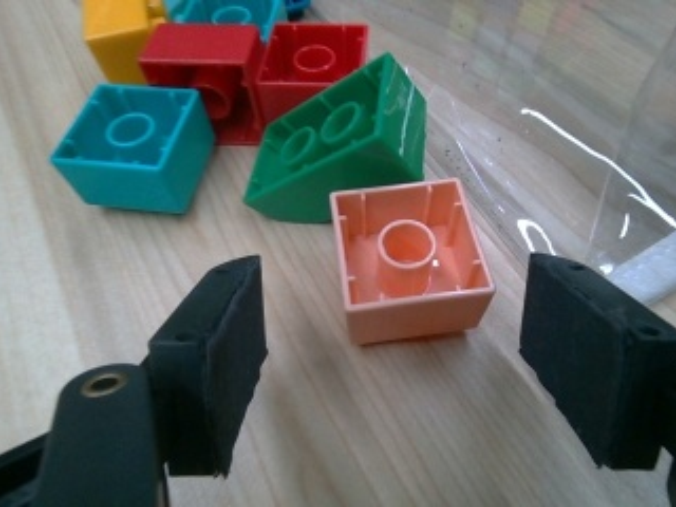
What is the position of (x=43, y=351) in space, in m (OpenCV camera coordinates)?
(-0.075, 0.025, 0.120)

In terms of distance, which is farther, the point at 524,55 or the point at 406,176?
the point at 524,55

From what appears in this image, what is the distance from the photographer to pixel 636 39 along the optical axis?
0.173 m

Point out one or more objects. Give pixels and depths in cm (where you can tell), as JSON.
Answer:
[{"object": "peach block", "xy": [412, 258]}, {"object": "green block", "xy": [343, 144], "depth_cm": 11.8}]

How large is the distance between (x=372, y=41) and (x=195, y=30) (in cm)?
7.4

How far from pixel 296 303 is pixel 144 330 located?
4.0cm

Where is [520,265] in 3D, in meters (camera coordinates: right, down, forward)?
(0.050, 0.003, 0.124)

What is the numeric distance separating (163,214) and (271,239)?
0.035 metres

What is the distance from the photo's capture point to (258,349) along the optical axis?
0.087m

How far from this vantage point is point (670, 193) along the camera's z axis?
0.436 ft

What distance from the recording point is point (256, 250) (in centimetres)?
13.3

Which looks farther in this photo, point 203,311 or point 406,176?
point 406,176

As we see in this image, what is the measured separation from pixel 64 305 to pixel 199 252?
0.124 ft

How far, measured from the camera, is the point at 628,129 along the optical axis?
0.148m

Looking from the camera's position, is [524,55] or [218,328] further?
[524,55]

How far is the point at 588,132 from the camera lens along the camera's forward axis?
0.488 ft

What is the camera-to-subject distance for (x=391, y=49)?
177mm

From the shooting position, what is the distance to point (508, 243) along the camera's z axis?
128 millimetres
